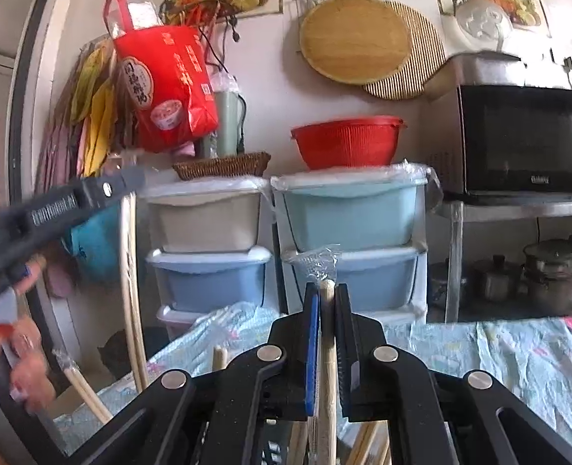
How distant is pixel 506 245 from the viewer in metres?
0.91

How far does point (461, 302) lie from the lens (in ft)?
2.71

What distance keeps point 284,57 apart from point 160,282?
81.3 centimetres

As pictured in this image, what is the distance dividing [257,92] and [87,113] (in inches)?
26.73

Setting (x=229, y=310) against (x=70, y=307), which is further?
(x=70, y=307)

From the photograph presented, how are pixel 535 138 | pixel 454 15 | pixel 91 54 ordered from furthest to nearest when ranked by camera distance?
pixel 91 54, pixel 454 15, pixel 535 138

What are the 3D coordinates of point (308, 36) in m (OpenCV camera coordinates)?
(0.058, -0.647, 0.867)

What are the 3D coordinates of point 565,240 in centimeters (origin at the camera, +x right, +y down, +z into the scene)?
(91.4, 4.2, 69.9)

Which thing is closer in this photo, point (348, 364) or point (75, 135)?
point (348, 364)

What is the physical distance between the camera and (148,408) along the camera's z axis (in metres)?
0.06

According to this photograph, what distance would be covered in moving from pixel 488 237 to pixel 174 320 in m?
1.05

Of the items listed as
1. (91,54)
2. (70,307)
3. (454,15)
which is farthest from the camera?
(70,307)

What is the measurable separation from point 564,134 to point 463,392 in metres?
0.73

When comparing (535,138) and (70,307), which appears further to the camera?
(70,307)

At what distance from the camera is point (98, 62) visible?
951 millimetres

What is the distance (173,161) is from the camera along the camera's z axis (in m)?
1.00

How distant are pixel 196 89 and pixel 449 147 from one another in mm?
722

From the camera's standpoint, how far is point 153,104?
0.79 m

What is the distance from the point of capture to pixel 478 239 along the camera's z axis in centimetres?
92.7

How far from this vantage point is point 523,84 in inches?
20.49

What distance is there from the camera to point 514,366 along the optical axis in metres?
0.32

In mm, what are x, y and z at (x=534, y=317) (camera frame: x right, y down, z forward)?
(704, 260, 645)
